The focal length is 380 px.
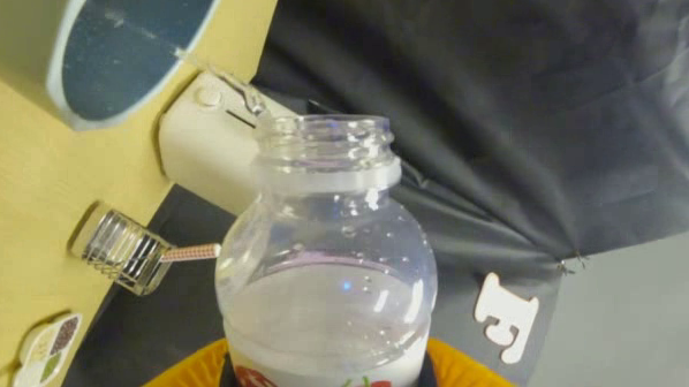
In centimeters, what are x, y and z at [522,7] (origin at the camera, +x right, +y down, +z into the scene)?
(35.0, -41.4, 59.4)

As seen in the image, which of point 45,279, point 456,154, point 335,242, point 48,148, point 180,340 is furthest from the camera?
point 456,154

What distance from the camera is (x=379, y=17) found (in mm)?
757

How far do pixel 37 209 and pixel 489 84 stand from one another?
0.89 meters

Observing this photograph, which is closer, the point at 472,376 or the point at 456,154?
the point at 472,376

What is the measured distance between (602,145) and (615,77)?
25.7cm

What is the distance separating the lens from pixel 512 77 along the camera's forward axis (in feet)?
2.51

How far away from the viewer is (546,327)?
4.170ft

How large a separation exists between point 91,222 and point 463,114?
0.87m

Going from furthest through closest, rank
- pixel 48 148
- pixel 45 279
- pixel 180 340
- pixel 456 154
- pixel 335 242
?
pixel 456 154 → pixel 180 340 → pixel 45 279 → pixel 48 148 → pixel 335 242

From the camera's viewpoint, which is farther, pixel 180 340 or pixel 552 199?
pixel 552 199

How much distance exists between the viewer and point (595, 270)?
4.512ft

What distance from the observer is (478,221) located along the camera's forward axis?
131.5 centimetres

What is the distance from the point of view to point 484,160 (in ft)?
3.45

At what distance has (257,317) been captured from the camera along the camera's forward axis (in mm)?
89

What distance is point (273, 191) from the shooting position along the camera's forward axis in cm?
9.2

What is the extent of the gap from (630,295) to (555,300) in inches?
16.86

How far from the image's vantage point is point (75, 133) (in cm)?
29.4

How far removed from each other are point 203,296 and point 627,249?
1.63 meters

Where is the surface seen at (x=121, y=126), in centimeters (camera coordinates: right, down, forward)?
(-26.4, -9.1, 38.6)

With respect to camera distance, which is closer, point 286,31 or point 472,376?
point 472,376

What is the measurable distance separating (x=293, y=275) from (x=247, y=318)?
19mm

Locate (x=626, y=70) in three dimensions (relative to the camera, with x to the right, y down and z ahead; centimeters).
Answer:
(59.2, -29.2, 58.7)
